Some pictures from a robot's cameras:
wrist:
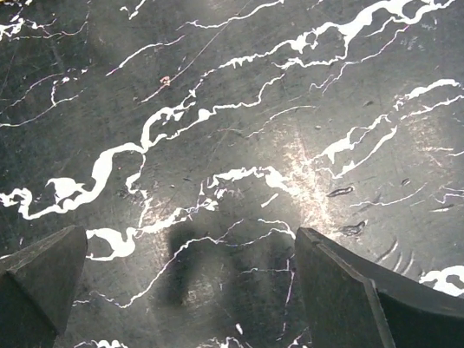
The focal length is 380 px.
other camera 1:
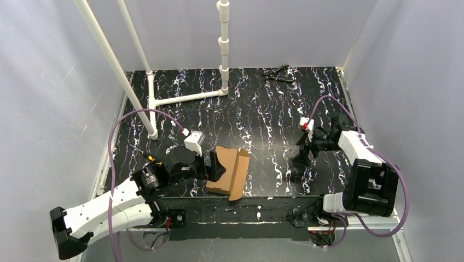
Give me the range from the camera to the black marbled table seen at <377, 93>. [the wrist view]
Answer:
8.6 inches
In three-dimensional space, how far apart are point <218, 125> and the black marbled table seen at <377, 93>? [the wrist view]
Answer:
3.6 inches
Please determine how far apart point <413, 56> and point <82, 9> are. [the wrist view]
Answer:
8.0 inches
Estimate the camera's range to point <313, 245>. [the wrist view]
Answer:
4.9 inches
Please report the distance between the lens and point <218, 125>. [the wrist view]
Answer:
8.8 inches
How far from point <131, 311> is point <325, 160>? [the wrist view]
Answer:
5.6 inches
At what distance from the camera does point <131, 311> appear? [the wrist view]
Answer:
8.4 inches
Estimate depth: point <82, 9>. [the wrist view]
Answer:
9.5 inches
